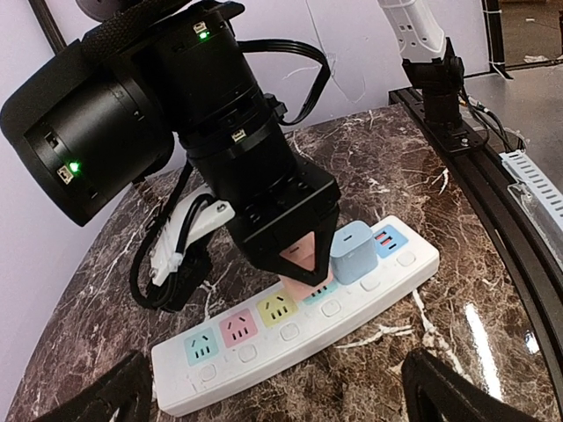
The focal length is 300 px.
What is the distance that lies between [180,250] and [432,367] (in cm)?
14.3

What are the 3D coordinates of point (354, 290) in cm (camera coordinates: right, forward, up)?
(7.1, 25.7, -7.0)

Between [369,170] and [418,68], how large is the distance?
17.3 cm

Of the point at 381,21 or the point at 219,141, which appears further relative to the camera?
the point at 381,21

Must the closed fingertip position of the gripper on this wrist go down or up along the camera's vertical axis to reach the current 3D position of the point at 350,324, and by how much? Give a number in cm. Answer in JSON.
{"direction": "down", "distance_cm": 4.4}

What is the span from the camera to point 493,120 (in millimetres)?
393

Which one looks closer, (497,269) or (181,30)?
(181,30)

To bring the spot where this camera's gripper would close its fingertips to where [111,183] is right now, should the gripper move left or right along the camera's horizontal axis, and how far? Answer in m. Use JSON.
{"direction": "left", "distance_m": 0.071}

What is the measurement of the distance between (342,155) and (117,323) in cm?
44.1

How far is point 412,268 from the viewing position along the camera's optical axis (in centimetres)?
24.9

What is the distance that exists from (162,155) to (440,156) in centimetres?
40.4

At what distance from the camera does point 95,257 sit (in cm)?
54.6

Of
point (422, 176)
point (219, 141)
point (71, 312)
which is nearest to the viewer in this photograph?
point (219, 141)

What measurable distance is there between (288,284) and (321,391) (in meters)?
0.100

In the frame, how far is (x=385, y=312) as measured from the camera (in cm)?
25.9

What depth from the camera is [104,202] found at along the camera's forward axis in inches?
4.60

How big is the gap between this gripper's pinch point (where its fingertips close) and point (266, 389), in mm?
182

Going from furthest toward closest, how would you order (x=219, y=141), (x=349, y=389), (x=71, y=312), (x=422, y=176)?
1. (x=71, y=312)
2. (x=422, y=176)
3. (x=349, y=389)
4. (x=219, y=141)

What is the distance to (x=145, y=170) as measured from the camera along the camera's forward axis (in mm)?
134

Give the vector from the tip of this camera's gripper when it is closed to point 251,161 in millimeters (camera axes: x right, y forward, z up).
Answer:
(-15, 67, 81)

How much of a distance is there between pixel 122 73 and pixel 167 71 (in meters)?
0.025

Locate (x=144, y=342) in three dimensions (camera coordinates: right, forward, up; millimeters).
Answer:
(-162, 331, -163)

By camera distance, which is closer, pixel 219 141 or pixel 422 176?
pixel 219 141

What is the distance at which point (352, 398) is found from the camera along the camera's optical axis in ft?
0.684

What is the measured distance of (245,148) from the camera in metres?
0.155

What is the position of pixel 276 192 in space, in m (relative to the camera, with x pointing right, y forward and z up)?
(0.001, 0.175, 0.012)

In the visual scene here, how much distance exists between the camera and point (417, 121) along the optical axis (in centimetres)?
49.3
